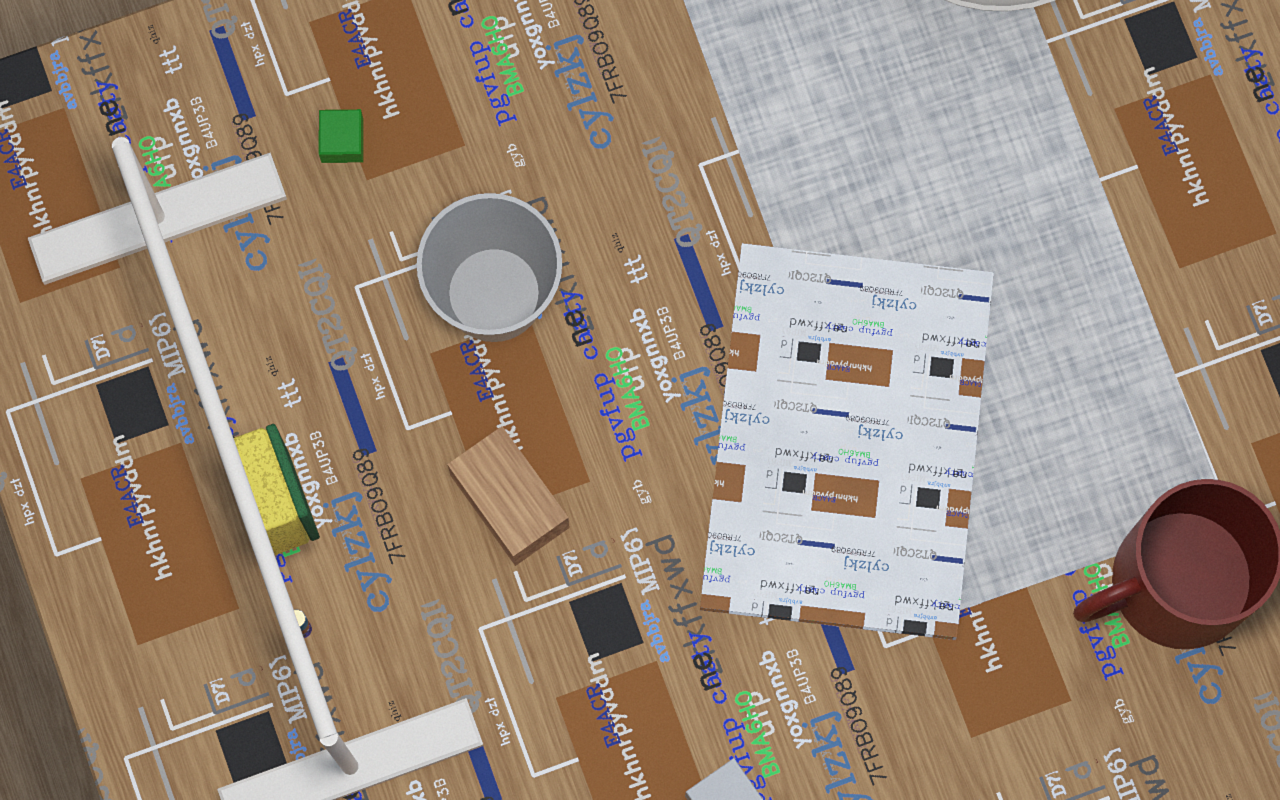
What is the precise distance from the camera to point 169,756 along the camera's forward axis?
7.260 feet

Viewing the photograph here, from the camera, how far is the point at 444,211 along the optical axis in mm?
2200

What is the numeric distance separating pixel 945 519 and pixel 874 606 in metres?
0.070

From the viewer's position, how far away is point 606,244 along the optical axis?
89.70 inches

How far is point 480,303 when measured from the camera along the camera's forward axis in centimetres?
226.6

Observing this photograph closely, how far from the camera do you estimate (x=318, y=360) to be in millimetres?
2263

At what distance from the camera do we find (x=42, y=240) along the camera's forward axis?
2.265 meters

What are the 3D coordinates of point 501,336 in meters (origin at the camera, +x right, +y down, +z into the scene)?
(-0.084, -0.039, 2.214)

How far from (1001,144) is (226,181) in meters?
0.487

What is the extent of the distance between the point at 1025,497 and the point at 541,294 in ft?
1.065

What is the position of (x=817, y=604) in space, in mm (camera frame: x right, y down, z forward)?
(108, 125, 2220)

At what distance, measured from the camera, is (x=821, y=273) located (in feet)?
7.422

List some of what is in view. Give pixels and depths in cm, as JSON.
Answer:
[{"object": "book", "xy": [847, 442], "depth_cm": 224.1}, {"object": "block", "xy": [341, 136], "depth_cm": 226.8}]

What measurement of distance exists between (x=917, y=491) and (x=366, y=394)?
1.137 feet

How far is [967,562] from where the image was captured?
223.8cm
